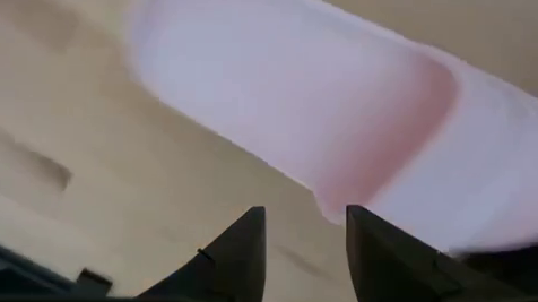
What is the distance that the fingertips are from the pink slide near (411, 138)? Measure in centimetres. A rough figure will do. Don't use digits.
Fourteen centimetres.

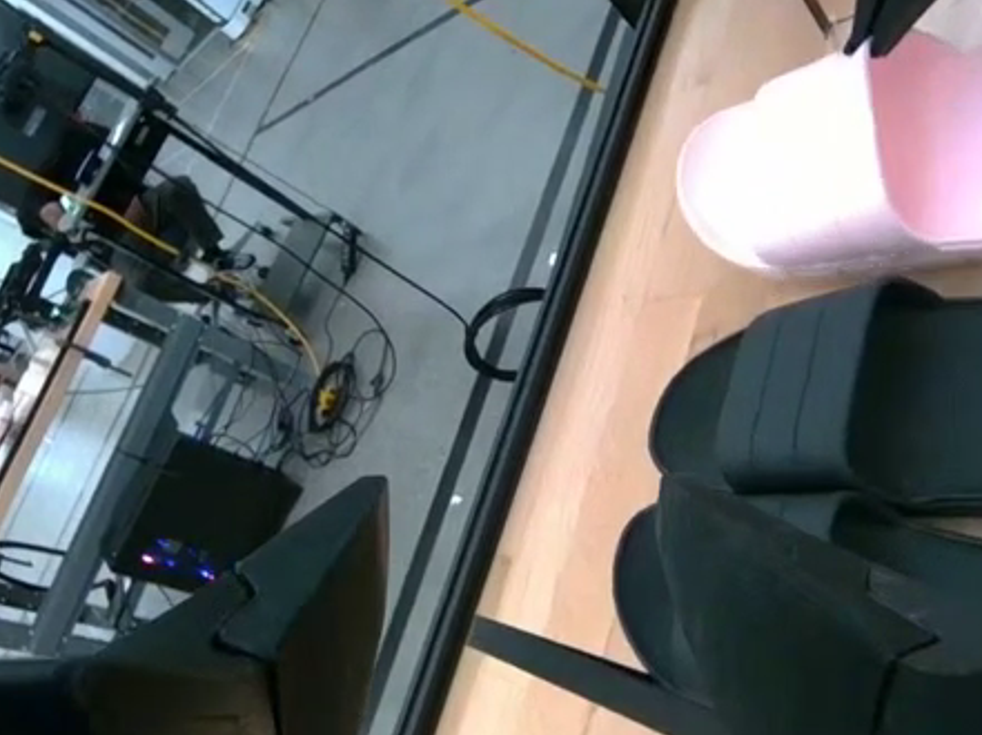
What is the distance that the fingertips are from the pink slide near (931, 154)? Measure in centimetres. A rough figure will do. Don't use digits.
Thirty-one centimetres.

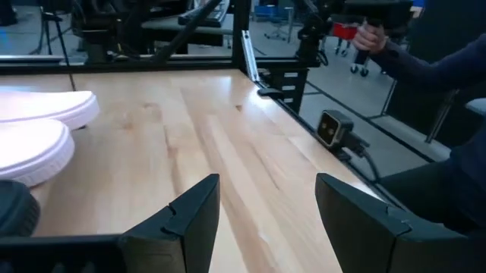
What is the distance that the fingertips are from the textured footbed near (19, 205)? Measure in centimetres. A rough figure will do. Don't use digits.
Seventeen centimetres.

